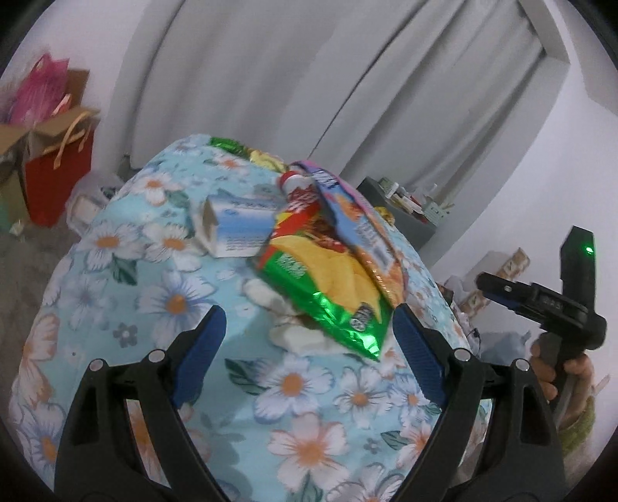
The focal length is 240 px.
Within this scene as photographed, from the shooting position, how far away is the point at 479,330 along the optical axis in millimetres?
1511

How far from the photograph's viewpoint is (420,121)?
1.176 metres

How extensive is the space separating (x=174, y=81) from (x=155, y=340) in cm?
107.5

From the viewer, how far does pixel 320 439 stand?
0.417 feet

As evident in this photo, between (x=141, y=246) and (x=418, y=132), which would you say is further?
(x=418, y=132)

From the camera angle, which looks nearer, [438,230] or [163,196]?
[163,196]

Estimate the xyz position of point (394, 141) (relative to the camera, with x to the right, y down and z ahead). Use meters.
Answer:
(0.495, -0.613, 1.238)

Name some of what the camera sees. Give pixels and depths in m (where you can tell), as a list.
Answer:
- red gift bag (54, 166)
- floral table cover (174, 305): 0.149 m

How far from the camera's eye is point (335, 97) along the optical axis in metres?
0.954

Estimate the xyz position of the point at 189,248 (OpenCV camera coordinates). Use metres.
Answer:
(-0.109, 0.002, 0.196)

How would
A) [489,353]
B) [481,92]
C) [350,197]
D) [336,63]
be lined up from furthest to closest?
1. [489,353]
2. [481,92]
3. [336,63]
4. [350,197]

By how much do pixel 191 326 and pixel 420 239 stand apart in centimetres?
157.4

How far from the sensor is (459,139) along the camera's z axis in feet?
4.318

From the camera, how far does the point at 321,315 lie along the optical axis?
0.188m

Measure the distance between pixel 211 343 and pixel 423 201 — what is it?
1633 millimetres

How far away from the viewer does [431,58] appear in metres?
0.826

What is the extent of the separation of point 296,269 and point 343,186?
125 mm

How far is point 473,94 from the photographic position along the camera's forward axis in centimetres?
104.6
